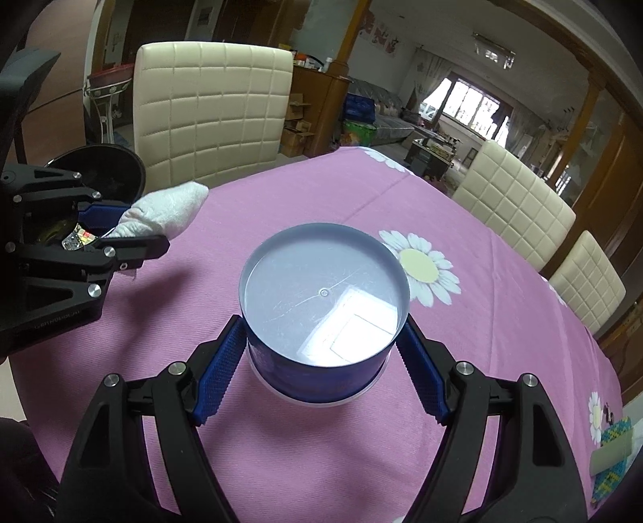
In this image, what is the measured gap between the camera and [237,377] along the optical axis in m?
0.153

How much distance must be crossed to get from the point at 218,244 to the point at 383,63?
5.032 metres

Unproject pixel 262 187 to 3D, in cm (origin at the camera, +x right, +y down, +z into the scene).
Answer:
(-8.0, -9.7, 32.4)

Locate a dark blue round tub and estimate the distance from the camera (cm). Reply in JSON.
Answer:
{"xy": [324, 318], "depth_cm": 9.4}

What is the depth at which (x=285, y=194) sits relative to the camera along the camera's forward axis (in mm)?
328

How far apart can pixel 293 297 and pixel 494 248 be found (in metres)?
0.518

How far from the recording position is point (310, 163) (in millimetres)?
422

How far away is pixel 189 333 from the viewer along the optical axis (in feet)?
0.533

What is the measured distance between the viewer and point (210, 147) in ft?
1.565

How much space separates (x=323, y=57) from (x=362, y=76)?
1.570 m

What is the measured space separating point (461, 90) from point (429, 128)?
1294 millimetres

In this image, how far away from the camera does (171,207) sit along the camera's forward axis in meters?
0.136

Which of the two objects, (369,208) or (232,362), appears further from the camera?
(369,208)

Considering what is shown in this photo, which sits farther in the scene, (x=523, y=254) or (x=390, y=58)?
(x=390, y=58)

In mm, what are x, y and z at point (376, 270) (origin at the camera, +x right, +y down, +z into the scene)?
(25, 5, 109)

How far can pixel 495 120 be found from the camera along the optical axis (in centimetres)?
387.2

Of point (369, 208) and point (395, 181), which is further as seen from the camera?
point (395, 181)

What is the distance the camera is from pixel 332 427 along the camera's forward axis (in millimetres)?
146
